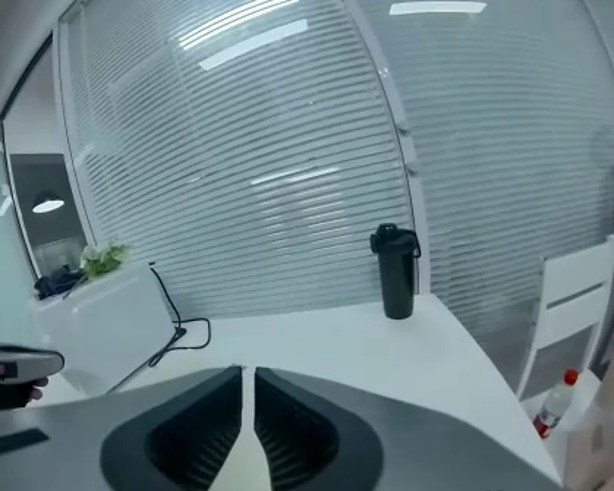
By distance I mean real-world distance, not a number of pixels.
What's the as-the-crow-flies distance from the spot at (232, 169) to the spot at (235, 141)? approx. 7.6 cm
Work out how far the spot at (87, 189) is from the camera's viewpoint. approx. 59.3 cm
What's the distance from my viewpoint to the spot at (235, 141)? approx. 54.8 cm
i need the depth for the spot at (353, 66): approx. 48.8 cm
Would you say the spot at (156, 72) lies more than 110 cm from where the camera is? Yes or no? no
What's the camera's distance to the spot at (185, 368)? approx. 42.2 cm
